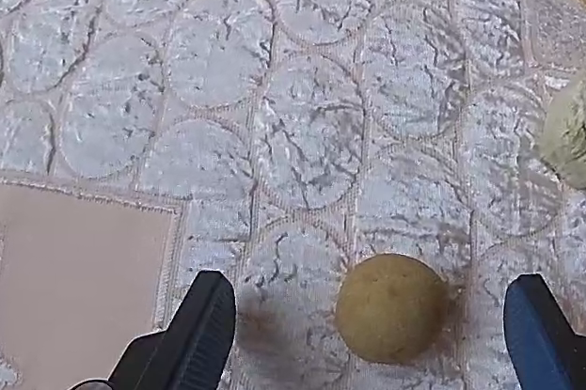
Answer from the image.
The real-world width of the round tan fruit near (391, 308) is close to 2.4 cm.
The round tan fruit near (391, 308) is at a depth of 11.6 cm.
